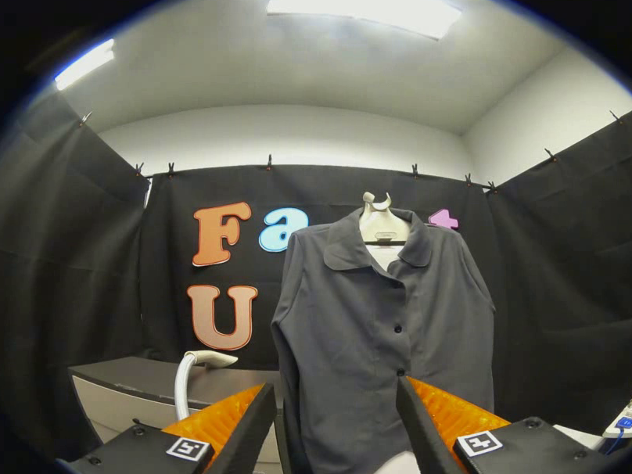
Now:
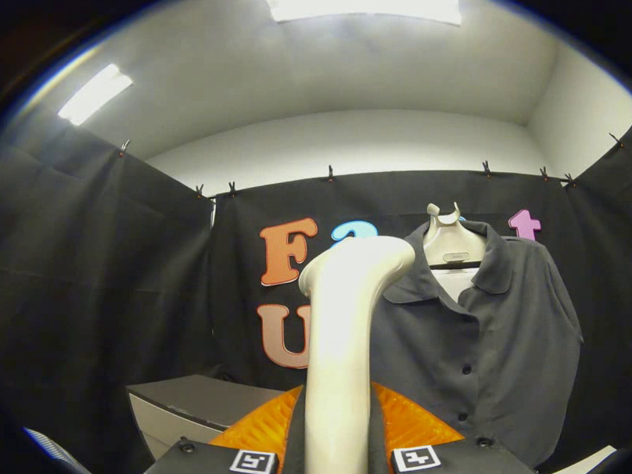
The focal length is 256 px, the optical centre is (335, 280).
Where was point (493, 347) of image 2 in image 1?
[418, 310]
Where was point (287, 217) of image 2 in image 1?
[222, 200]
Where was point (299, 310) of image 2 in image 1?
[231, 291]
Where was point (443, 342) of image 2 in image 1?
[377, 304]
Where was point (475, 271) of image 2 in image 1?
[401, 248]
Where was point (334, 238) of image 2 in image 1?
[266, 223]
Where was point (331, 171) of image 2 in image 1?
[270, 160]
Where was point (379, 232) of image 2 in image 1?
[309, 219]
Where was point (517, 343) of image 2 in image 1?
[439, 308]
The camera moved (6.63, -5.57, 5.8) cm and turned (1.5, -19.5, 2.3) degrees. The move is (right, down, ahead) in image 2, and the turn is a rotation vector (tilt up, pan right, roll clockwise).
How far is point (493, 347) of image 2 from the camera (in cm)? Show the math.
Same point in image 1: (418, 310)
Lens distortion: too large to triangulate
Depth ≈ 35.2 cm
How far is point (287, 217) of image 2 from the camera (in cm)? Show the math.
Same point in image 1: (222, 200)
Lens distortion: too large to triangulate
Depth ≈ 124.3 cm
